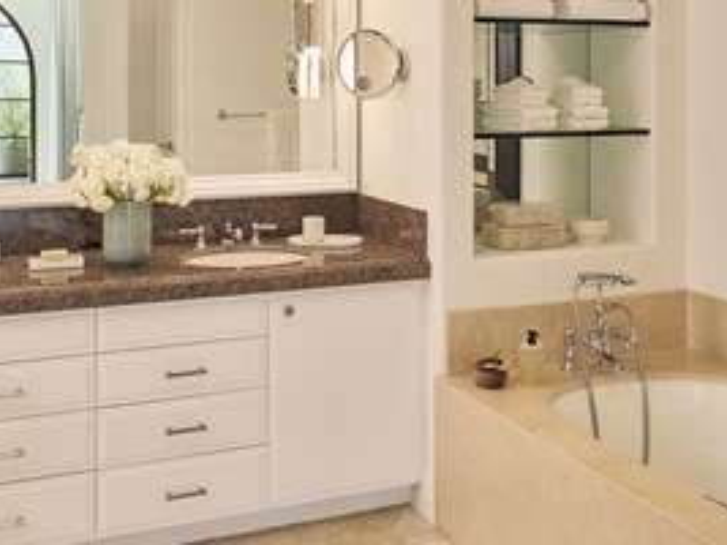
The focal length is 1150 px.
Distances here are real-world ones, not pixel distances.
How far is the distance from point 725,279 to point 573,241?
17.5 inches

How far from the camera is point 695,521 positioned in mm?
2139

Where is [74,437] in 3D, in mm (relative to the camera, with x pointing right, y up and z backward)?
(-713, -407, -2833)

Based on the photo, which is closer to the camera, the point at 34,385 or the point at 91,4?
the point at 34,385

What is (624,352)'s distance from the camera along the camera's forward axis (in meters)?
3.36

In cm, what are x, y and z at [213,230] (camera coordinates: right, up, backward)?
(-46, 13, -354)

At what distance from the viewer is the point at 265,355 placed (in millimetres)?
3039

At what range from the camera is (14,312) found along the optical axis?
2.71 metres

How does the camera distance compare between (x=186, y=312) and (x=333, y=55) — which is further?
(x=333, y=55)

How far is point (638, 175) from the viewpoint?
3.45 metres

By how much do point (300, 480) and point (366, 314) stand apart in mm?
485

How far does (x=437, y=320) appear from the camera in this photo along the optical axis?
3.17 m

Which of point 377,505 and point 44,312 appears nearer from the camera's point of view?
point 44,312

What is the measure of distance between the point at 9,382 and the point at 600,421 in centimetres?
151

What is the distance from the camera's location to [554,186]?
3680 millimetres

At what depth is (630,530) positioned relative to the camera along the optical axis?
228cm

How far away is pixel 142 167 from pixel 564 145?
1.38 m

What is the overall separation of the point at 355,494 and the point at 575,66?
4.85ft

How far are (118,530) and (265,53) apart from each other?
1526 millimetres

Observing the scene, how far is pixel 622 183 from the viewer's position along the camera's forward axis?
353 centimetres

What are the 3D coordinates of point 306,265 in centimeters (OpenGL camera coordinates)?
(-15, 2, -310)
